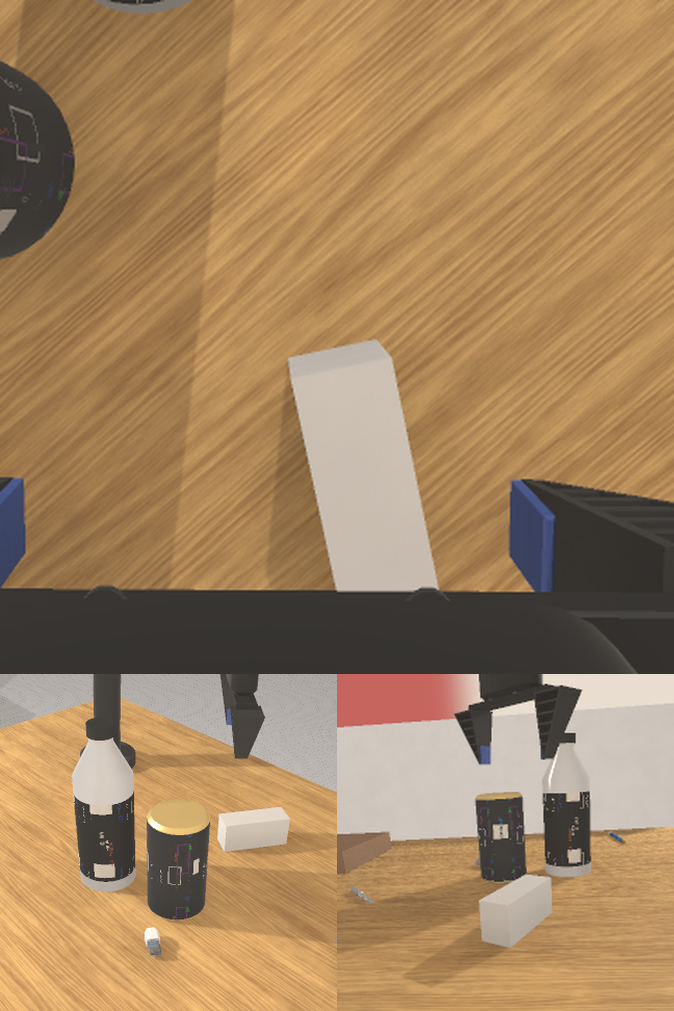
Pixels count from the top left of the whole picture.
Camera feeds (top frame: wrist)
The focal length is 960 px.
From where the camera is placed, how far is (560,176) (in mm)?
323

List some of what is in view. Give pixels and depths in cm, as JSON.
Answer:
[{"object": "block", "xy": [363, 469], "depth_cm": 29.1}]

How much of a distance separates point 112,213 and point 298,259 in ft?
0.210

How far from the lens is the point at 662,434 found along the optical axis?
0.337m

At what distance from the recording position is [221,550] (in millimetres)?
332

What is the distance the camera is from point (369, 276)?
323 mm

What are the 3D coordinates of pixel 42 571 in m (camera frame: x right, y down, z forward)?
(-0.103, 0.082, 0.328)

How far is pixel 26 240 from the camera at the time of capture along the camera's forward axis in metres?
0.290

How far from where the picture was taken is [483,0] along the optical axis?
31.3cm

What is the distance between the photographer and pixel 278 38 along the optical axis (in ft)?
1.016

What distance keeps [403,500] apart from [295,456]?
1.98 inches

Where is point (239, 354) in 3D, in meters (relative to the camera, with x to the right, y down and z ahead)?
(-0.033, 0.006, 0.323)

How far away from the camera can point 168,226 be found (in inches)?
12.42
